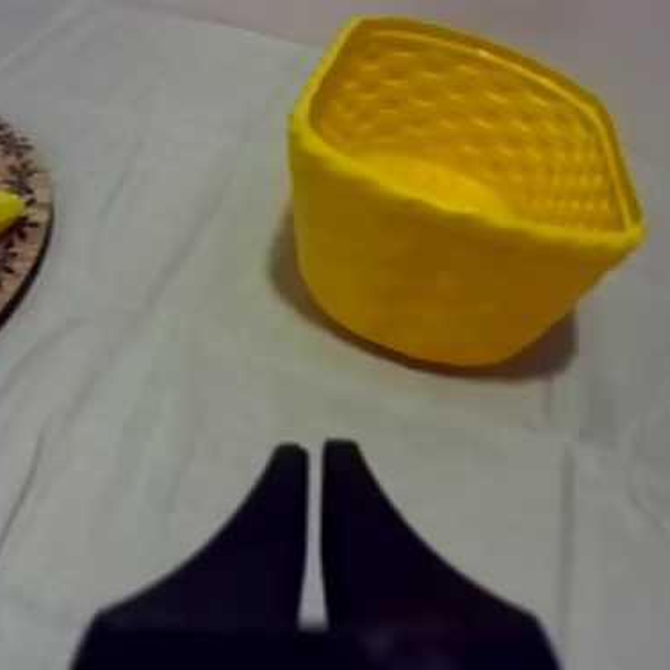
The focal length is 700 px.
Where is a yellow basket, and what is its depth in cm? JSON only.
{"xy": [469, 214], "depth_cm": 27.5}
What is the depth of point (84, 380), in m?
0.308
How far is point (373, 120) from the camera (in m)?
0.453
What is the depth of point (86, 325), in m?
0.330
